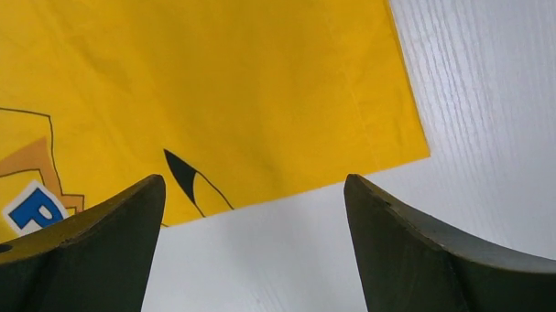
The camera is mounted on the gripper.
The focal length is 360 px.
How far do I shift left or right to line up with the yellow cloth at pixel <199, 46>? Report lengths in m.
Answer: left 0.048 m
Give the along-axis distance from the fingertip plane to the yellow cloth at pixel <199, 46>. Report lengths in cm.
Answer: around 16.1 cm
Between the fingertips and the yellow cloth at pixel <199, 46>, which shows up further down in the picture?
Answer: the fingertips
